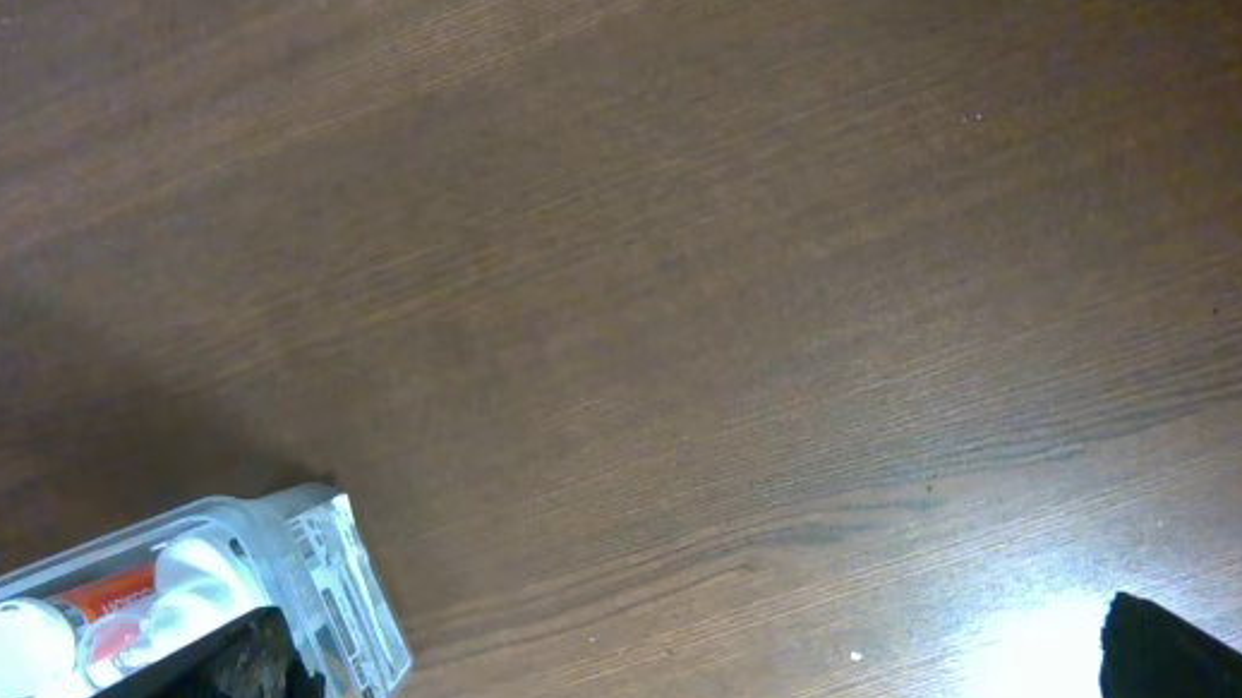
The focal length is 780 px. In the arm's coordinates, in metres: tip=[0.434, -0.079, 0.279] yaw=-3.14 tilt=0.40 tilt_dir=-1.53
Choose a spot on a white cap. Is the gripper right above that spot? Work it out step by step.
White cap: at (17, 648)
Going straight down, the gripper lands at: (680, 420)
Offset right in the image ≈ -0.213 m
Offset up in the image ≈ -0.063 m
Image right, in the arm's axes = (cos(yaw), sin(yaw)) = (cos(-3.14), sin(-3.14)) = (-1.000, -0.002)
Image up, in the arm's axes = (-sin(yaw), cos(yaw)) = (0.002, -1.000)
Move = offset right × image right + offset up × image up = -0.213 × (-1.000, -0.002) + (-0.063) × (0.002, -1.000) = (0.213, 0.063) m
New position = tip + move = (0.434, -0.079) + (0.213, 0.063) = (0.647, -0.016) m
Distance to move = √(0.213² + 0.063²) = 0.222 m
Lined up (within 0.02 m)? 0.222 ≥ 0.02, so no
